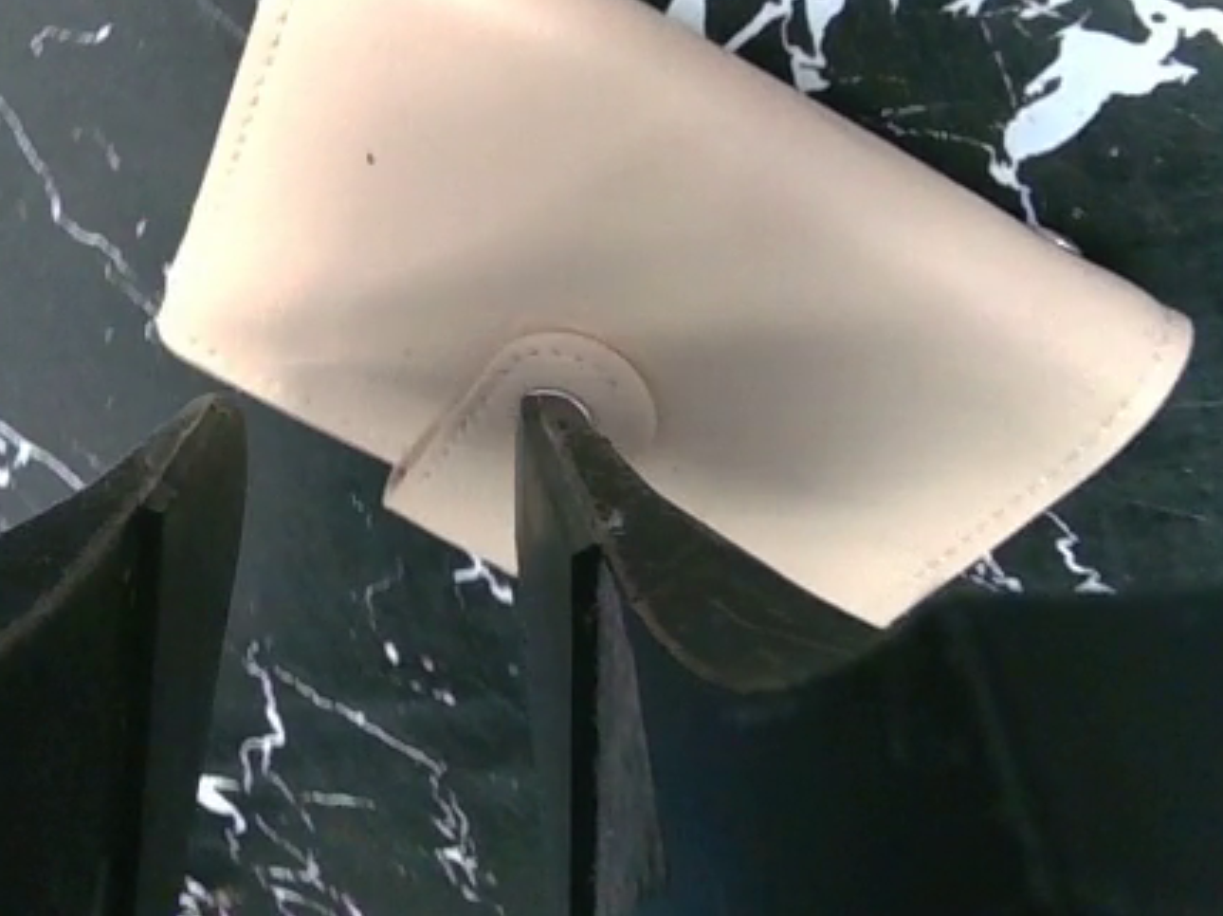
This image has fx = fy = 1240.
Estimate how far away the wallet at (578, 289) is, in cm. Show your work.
Actual span ~ 10.4 cm
Endpoints: (235, 89), (1003, 538)
Span in pixels = sqrt((1003 - 235)**2 + (538 - 89)**2) = 890 px
Distance = focal length * actual span / span in pixels = 1240 * 10.4 / 890 = 14.5 cm
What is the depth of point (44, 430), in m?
0.213
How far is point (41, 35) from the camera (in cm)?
16.7
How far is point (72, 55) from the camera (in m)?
0.167
